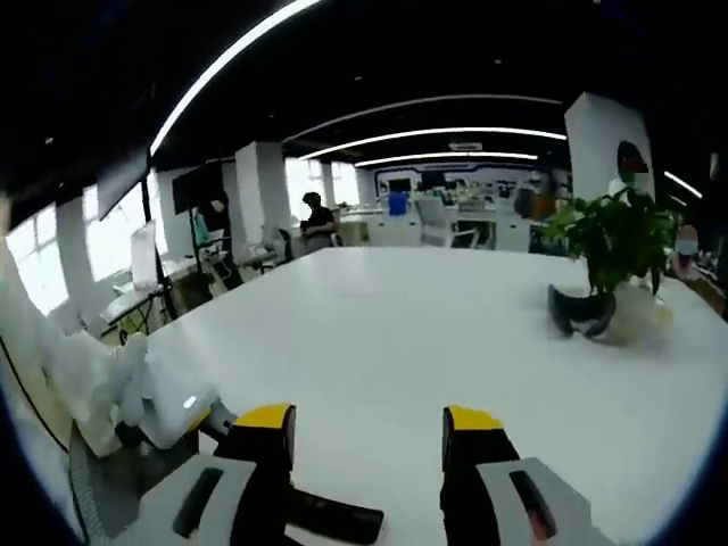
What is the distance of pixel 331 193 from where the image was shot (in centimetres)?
502.3

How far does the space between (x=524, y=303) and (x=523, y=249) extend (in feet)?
6.893

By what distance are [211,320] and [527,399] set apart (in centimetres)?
78.3

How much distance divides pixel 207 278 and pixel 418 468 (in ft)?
7.443

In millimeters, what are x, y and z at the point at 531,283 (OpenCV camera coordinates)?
(508, -27, 607)

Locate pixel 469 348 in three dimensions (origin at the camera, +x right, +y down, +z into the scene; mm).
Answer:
(184, 99, 390)

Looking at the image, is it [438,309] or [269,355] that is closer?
[269,355]

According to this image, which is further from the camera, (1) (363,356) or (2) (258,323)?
(2) (258,323)

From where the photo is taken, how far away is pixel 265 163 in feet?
10.362

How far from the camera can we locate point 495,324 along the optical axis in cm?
44.4

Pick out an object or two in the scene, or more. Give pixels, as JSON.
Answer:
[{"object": "remote", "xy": [330, 518]}, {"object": "potted plant", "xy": [609, 256]}]

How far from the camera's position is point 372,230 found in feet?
9.258

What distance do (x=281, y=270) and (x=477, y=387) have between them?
965 mm

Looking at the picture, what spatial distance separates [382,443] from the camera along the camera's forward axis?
0.243 meters

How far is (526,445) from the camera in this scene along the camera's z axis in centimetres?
19.2

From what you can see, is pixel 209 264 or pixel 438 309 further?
pixel 209 264

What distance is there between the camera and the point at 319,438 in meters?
0.255

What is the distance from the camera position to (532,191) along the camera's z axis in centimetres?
229.8
